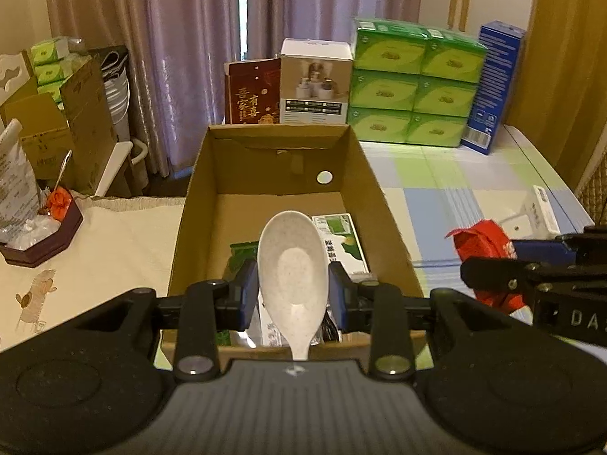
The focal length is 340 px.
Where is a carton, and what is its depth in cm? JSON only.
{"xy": [49, 134], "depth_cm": 84.1}
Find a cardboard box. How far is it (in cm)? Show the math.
Position in the image: (315, 67)
Opposite edges: (280, 81), (350, 82)
Apparent size = √((350 − 280)² + (82 − 81)²) = 70 px
Physical size ≈ 13.0 cm
Depth = focal length × physical size / apparent size = 340 × 13.0 / 70 = 63.1 cm
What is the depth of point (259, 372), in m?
0.059
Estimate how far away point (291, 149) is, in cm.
50.1
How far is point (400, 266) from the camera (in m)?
0.309
